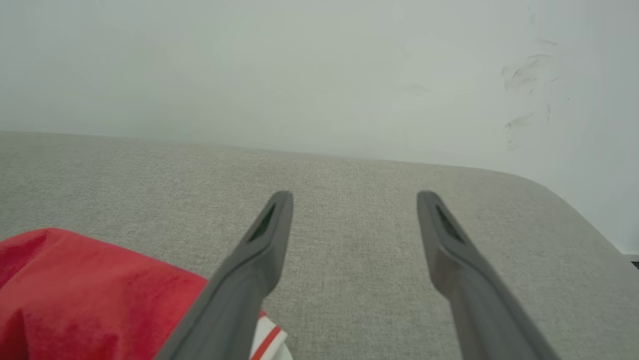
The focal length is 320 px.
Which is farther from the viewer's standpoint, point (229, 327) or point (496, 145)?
point (496, 145)

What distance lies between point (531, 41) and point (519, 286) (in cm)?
45.5

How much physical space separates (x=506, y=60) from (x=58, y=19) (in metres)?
0.751

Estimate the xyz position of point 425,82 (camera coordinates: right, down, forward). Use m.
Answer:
(0.187, -0.173, 0.536)

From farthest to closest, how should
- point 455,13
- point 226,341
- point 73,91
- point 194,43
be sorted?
point 73,91
point 194,43
point 455,13
point 226,341

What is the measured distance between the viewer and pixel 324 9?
1.624 ft

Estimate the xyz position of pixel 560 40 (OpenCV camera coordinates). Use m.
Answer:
(0.410, -0.239, 0.486)

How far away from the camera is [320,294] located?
0.220 meters

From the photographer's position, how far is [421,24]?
0.494 metres

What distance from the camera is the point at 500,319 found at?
0.195 feet

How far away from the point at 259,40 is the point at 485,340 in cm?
55.1

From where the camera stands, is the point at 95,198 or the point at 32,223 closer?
the point at 32,223

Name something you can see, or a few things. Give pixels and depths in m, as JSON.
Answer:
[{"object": "wall", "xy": [326, 51], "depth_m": 0.524}, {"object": "garment", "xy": [57, 301], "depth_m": 0.152}]

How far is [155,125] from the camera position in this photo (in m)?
0.610

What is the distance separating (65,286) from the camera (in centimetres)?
16.0

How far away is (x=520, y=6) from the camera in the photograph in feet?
1.535

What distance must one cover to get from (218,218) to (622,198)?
0.849m

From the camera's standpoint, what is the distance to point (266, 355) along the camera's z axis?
0.484 feet
